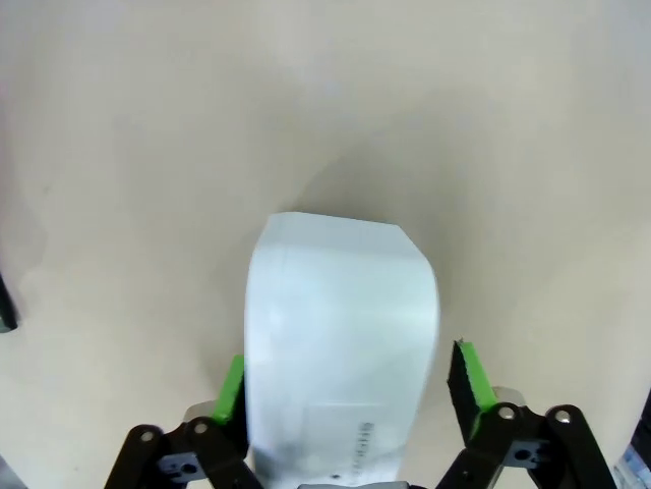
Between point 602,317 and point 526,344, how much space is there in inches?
2.10

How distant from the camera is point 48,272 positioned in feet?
0.514

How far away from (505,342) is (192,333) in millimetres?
157

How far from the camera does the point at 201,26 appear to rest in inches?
4.78

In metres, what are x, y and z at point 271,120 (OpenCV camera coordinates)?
(-0.024, -0.056, 0.136)

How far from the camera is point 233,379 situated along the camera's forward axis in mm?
121

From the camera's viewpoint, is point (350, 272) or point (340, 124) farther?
point (340, 124)

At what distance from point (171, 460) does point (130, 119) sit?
0.436 feet

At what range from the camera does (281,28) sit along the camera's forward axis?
12.3 centimetres

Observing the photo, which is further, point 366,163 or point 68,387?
point 68,387

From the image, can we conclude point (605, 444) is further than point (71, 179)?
Yes

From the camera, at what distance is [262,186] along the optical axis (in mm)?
145

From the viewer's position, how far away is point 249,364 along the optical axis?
0.301 ft

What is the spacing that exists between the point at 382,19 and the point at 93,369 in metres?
0.232

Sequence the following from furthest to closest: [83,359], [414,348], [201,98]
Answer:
[83,359] → [201,98] → [414,348]

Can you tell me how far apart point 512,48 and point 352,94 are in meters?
0.073

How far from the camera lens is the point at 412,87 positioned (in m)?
0.132

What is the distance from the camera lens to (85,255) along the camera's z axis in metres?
0.154

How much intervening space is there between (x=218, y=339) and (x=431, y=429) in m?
0.129

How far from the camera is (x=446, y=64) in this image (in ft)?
0.421

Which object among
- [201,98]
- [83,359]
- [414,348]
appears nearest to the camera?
[414,348]

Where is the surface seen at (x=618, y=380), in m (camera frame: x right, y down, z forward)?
(0.195, 0.080, 0.188)

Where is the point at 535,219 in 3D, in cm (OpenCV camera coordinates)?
(9.3, -2.0, 15.0)
